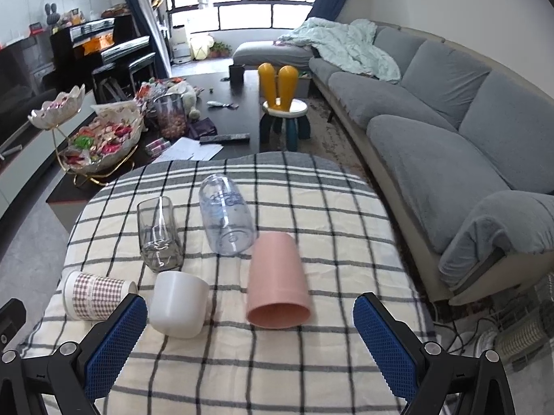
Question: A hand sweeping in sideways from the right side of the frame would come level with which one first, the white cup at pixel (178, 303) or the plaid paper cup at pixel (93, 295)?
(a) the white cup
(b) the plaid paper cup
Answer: a

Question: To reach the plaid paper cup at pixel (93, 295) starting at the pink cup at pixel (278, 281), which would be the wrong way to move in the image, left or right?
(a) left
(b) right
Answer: b

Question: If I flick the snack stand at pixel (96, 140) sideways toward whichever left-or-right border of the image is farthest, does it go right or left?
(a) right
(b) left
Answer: a

